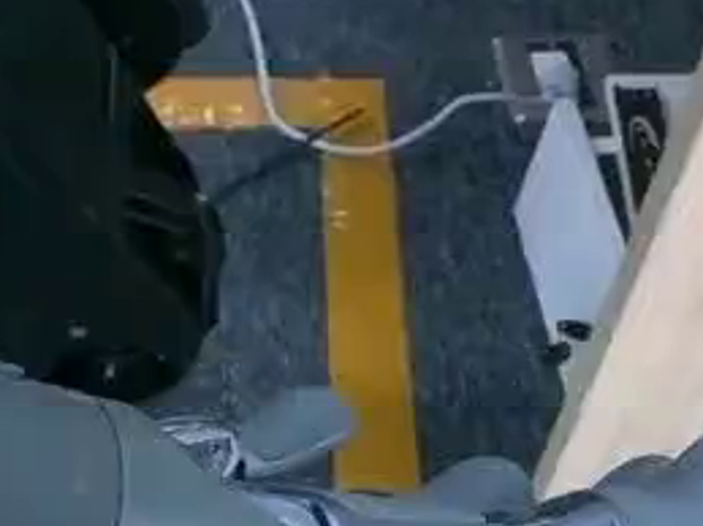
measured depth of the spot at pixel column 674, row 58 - 110.8 centimeters.
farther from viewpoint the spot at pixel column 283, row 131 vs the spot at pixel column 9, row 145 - The spot at pixel column 283, row 131.
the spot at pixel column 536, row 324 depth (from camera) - 91.4 centimeters.
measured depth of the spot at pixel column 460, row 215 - 96.5 centimeters.
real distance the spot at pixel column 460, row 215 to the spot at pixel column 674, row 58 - 31.0 centimeters.
